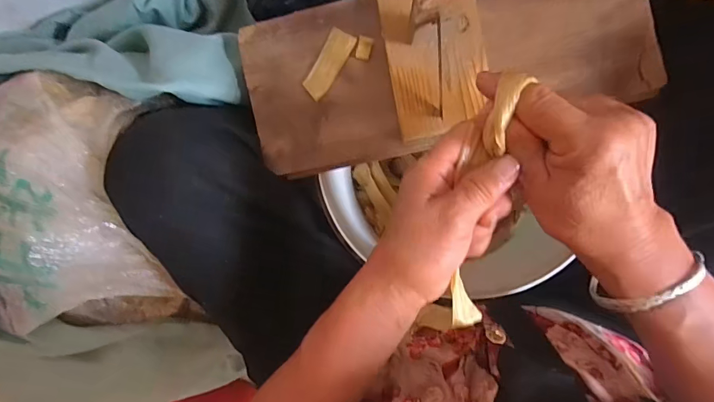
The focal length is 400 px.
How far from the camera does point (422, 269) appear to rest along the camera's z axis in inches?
9.36

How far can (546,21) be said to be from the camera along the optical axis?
0.380 m

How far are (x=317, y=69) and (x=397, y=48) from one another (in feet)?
0.275

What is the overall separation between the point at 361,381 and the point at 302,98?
0.270 m

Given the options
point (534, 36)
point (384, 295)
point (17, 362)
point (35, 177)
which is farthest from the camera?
point (17, 362)

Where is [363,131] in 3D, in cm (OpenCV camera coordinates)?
(0.7, -7.2, 41.4)

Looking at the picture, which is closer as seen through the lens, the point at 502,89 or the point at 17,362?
the point at 502,89

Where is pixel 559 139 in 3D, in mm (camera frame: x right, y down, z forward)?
(112, -34, 222)

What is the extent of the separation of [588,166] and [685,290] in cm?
9.8

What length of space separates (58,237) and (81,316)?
8.4 centimetres

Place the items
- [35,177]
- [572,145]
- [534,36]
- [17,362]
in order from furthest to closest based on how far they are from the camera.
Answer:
[17,362] → [534,36] → [35,177] → [572,145]

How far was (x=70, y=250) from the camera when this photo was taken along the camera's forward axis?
1.167 ft

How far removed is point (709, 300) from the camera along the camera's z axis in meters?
0.237

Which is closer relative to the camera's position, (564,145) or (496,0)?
(564,145)

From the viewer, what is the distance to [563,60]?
14.84 inches

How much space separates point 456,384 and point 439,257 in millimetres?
107

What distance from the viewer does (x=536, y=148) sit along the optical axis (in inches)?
9.39

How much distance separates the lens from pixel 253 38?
0.414 meters

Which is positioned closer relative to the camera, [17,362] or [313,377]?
[313,377]

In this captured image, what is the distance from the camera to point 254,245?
405 millimetres

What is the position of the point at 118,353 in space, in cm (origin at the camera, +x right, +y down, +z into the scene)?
(-23.6, 15.1, 39.5)

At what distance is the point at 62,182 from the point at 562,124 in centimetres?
38.6

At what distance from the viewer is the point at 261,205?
40.4 centimetres
